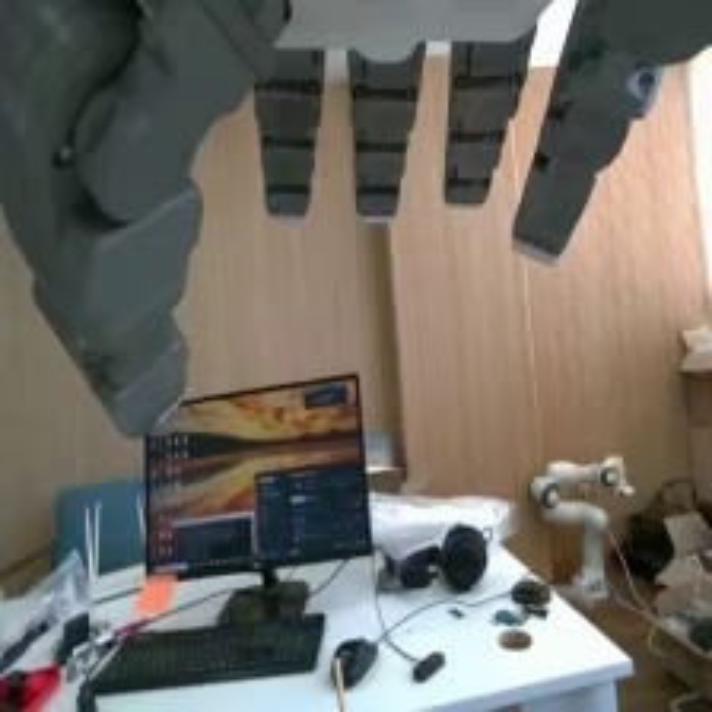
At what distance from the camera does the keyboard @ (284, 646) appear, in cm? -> Its depth is about 82.7 cm.
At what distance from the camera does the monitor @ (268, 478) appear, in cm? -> Its depth is about 101.6 cm.
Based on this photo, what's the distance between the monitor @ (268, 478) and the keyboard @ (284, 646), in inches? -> Approximately 11.2 in.
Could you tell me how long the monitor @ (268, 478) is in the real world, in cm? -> Looks like 51.3 cm.
